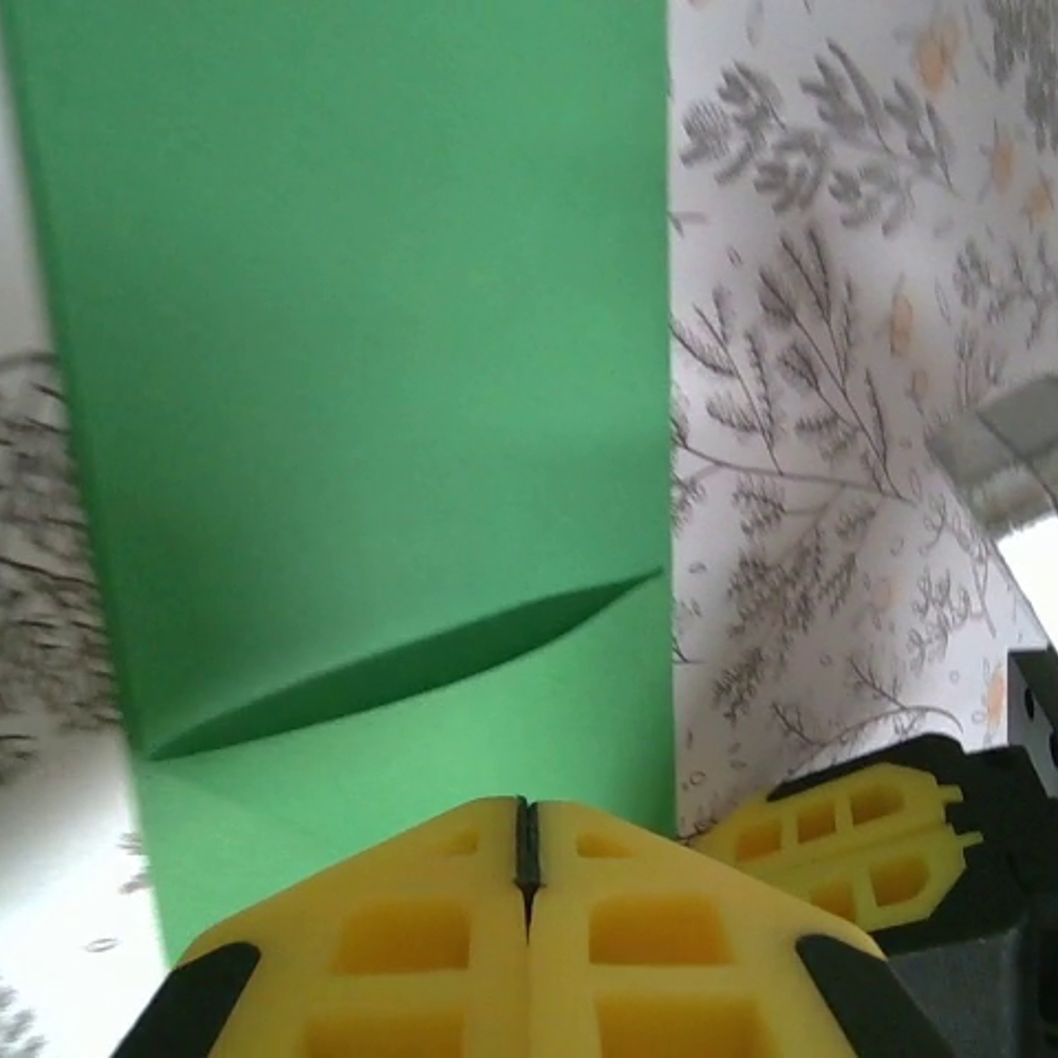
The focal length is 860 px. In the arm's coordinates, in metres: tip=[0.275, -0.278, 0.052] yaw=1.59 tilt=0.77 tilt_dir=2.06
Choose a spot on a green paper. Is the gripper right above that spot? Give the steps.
Green paper: at (569, 721)
Going straight down, the gripper lands at: (350, 748)
Offset right in the picture ≈ 0.043 m
Offset up in the picture ≈ -0.007 m (measured in the arm's xy plane; from this camera angle, the point appears above the landing spot)
Picture right, in the arm's axes = (cos(yaw), sin(yaw)) = (cos(1.59), sin(1.59)) = (-0.019, 1.000)
Picture up, in the arm's axes = (-sin(yaw), cos(yaw)) = (-1.000, -0.019)
Move = offset right × picture right + offset up × picture up = 0.043 × (-0.019, 1.000) + (-0.007) × (-1.000, -0.019) = (0.006, 0.043) m
Goal = tip + move = (0.275, -0.278) + (0.006, 0.043) = (0.281, -0.235) m
Distance to move = √(0.006² + 0.043²) = 0.043 m
Lined up (within 0.02 m)? 0.043 ≥ 0.02, so no
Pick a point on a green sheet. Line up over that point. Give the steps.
Green sheet: at (353, 252)
Going straight down, the gripper lands at: (350, 748)
Offset right in the picture ≈ 0.002 m
Offset up in the picture ≈ 0.068 m
Picture right, in the arm's axes = (cos(yaw), sin(yaw)) = (cos(1.59), sin(1.59)) = (-0.019, 1.000)
Picture up, in the arm's axes = (-sin(yaw), cos(yaw)) = (-1.000, -0.019)
Move = offset right × picture right + offset up × picture up = 0.002 × (-0.019, 1.000) + 0.068 × (-1.000, -0.019) = (-0.068, 0.001) m
Goal = tip + move = (0.275, -0.278) + (-0.068, 0.001) = (0.207, -0.277) m
Distance to move = √((-0.068)² + 0.001²) = 0.068 m
Lined up to begin with (within 0.02 m)? 0.068 ≥ 0.02, so no
